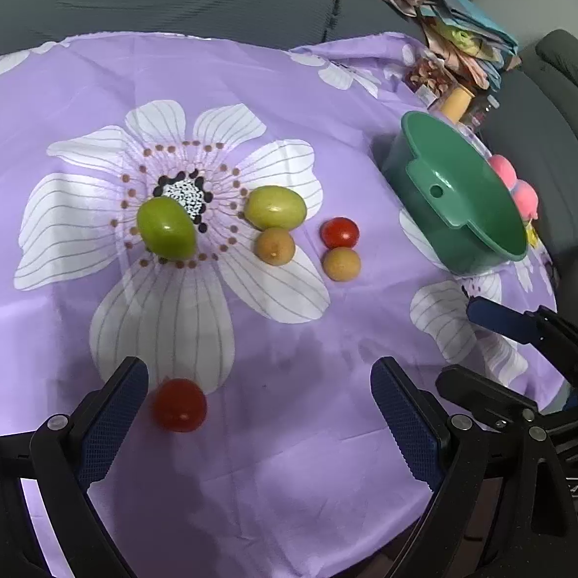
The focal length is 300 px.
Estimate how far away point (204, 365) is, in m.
0.167
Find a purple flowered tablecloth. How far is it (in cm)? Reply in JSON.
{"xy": [288, 454], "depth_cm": 14.9}
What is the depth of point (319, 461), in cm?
14.8
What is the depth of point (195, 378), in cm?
16.2
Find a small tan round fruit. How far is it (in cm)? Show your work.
Position in the image: (275, 244)
Opposite edges: (254, 243), (295, 249)
Size in pixels = sqrt((295 - 254)^2 + (249 - 243)^2) = 41 px
True size: about 2.8 cm
Distance = focal length * true size / size in pixels = 300 * 2.8 / 41 = 20.5 cm
